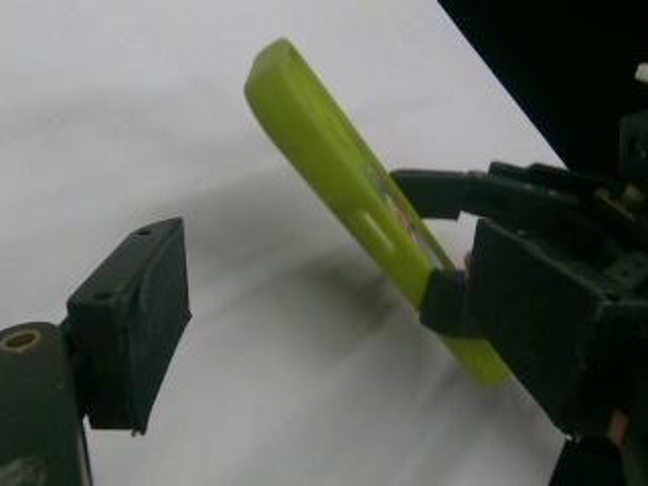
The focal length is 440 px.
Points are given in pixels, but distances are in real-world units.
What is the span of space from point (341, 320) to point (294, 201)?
0.235 feet

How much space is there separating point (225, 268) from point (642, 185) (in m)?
0.180

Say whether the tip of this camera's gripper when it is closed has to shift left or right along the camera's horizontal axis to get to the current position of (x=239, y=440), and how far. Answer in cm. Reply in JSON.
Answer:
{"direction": "left", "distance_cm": 3.4}

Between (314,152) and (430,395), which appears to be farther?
(430,395)

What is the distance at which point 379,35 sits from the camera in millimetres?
389

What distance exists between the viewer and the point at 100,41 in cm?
22.0

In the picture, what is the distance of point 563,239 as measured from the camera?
202mm

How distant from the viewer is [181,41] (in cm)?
25.3

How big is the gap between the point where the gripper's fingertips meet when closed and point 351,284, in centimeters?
13.8

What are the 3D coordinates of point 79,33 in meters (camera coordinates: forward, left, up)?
(0.215, 0.126, 0.108)

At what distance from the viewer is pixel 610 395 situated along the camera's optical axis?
7.5cm

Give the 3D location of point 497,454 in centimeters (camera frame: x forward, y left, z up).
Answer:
(25.7, -9.7, -12.0)

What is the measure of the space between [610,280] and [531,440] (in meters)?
0.246

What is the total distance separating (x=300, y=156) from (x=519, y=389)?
24.2 centimetres

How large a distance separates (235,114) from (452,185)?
0.419 ft

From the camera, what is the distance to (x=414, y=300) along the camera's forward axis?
15.1 centimetres

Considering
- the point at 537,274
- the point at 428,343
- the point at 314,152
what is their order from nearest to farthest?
the point at 537,274, the point at 314,152, the point at 428,343

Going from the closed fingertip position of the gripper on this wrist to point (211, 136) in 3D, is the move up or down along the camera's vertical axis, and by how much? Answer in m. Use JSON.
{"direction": "up", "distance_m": 0.060}

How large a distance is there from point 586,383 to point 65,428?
3.02 inches

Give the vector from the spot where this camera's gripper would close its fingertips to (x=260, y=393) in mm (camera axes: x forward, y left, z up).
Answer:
(78, 28, -64)

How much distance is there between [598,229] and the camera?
0.190 metres

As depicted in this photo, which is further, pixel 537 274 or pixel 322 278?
pixel 322 278

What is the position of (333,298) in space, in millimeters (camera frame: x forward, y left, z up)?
(236, -4, -30)

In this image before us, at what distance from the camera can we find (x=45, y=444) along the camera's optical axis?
0.046 meters

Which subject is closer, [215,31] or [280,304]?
[280,304]

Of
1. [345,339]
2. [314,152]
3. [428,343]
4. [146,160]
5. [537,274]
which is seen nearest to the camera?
[537,274]

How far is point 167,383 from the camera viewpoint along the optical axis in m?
0.169
